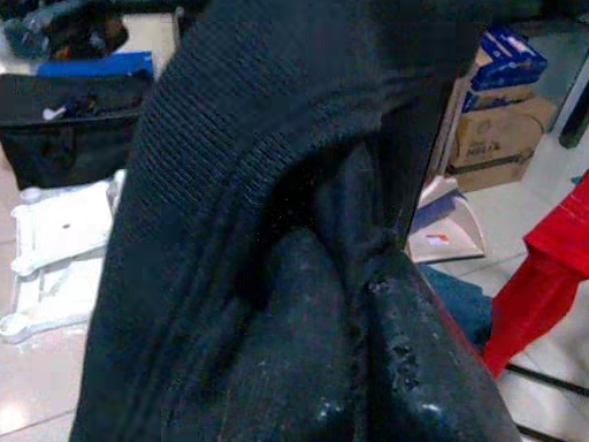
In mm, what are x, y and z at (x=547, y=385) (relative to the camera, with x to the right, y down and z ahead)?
(529, 343, 945)

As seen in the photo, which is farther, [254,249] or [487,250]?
[487,250]

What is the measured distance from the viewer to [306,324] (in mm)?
60

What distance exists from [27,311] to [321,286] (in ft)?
3.716

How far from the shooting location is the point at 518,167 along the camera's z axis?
1375mm

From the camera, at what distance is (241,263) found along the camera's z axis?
0.249 feet

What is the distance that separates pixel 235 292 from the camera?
0.077 meters

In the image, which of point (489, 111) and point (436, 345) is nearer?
point (436, 345)

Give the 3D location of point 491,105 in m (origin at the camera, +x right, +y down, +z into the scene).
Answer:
(0.527, -0.309, 1.207)

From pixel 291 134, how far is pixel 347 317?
1.16 inches

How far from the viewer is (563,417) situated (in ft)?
2.956

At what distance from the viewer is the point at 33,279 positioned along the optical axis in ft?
3.529

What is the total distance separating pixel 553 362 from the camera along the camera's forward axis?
3.230ft

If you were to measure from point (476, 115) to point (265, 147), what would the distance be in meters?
1.240

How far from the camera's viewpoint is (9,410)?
2.926 ft

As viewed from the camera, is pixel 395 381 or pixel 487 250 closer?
pixel 395 381

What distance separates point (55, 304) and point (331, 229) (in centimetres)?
110.5

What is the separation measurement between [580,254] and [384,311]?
65.2 cm

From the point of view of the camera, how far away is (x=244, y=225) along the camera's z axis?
0.076m

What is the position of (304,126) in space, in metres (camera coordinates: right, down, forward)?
(0.002, -0.015, 0.073)
